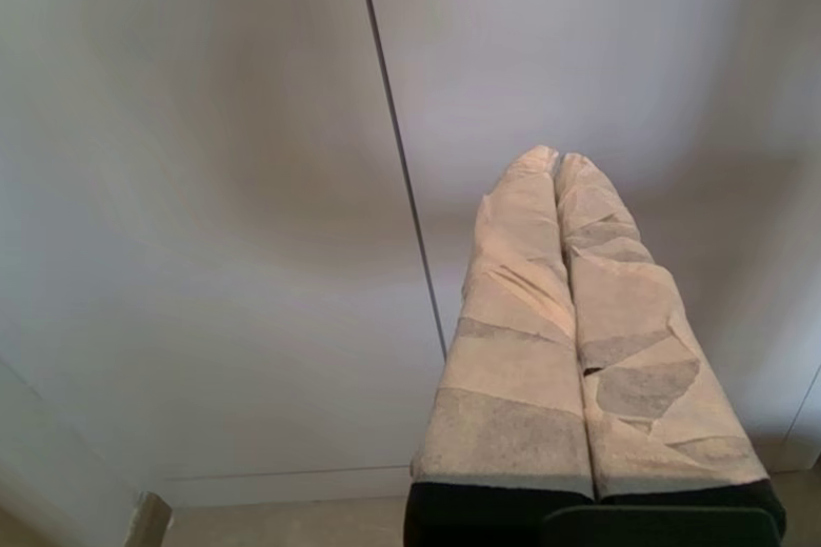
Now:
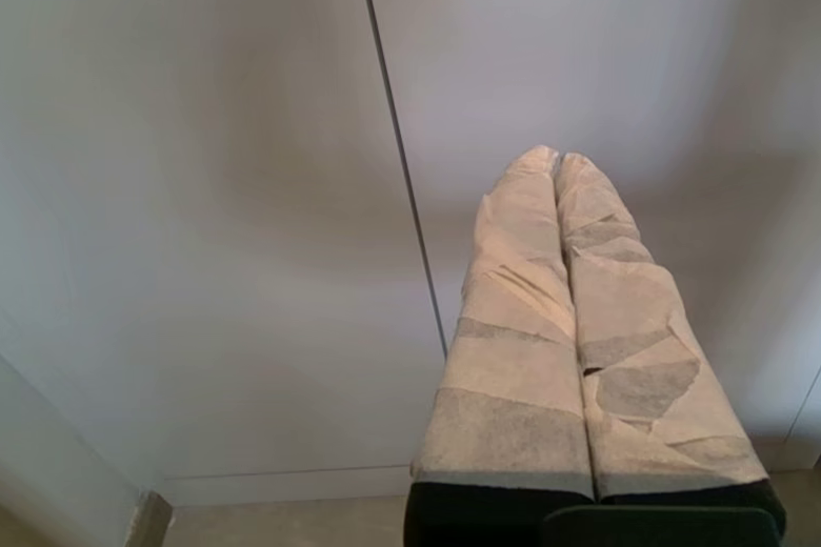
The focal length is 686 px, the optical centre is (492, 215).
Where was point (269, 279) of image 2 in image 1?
[269, 279]
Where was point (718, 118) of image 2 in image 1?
[716, 118]
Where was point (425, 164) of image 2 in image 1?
[424, 164]
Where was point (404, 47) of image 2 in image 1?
[403, 48]
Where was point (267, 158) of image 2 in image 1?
[266, 158]
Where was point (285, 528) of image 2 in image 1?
[284, 529]
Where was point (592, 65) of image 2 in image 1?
[590, 65]
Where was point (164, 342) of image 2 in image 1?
[163, 343]
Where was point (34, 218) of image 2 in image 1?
[33, 219]
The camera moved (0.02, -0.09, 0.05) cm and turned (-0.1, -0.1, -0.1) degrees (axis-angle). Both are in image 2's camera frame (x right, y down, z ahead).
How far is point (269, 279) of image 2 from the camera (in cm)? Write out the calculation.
Match in image 1: (269, 279)
Lens distortion: small
Without the rotation = (269, 279) rotated by (0.1, 0.1, 0.1) degrees = (270, 277)
Shift in y = 277 - 279 = -2 px, too small to triangulate
Depth by eye ≈ 65.8 cm
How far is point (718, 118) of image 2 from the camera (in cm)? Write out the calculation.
Match in image 1: (716, 118)
Lens distortion: small
Without the rotation = (716, 118) rotated by (0.1, 0.1, 0.1) degrees = (718, 117)
Shift in y = 117 - 118 = -1 px, too small to triangulate
Depth by eye ≈ 55.4 cm
